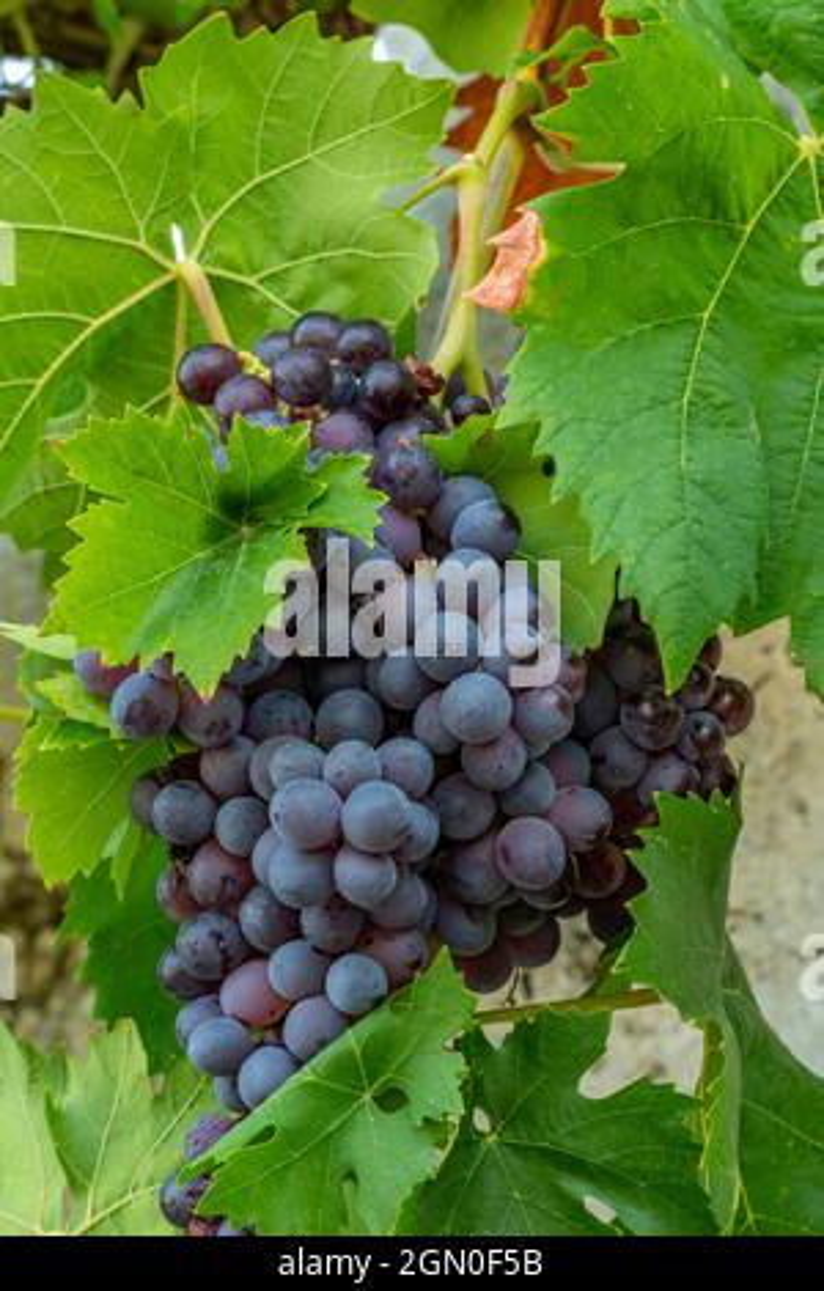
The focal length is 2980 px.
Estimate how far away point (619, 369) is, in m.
0.714
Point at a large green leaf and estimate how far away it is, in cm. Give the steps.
Pixel: (193, 537)
Edges: (53, 611), (358, 457)
Size in pixels = √((358 − 53)² + (611 − 457)²) = 342 px
Real size ≈ 8.0 cm
Depth = focal length × real size ÷ size in pixels = 2980 × 8.0 ÷ 342 = 69.7 cm
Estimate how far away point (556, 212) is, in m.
0.707
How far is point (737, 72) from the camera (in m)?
0.722
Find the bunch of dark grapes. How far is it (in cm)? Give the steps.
Pixel: (391, 751)
Edges: (226, 1229), (465, 396)
Size in pixels = √((465 − 226)² + (1229 − 396)²) = 867 px
Real size ≈ 20.5 cm
Depth = focal length × real size ÷ size in pixels = 2980 × 20.5 ÷ 867 = 70.5 cm
